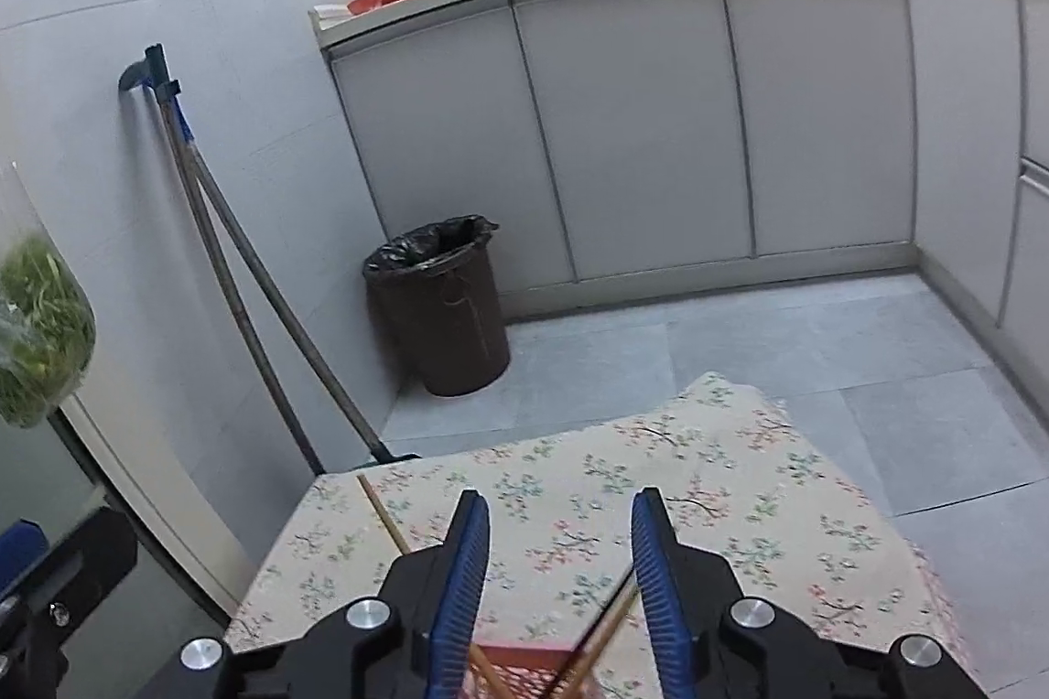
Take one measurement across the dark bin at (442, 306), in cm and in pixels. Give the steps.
Actual size ~ 36.6 cm
Edges: (427, 224), (445, 397)
Apparent size = sqrt((445 - 427)**2 + (397 - 224)**2) = 174 px
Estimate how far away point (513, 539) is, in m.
0.462
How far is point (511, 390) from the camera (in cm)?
113.3
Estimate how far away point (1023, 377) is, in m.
0.740
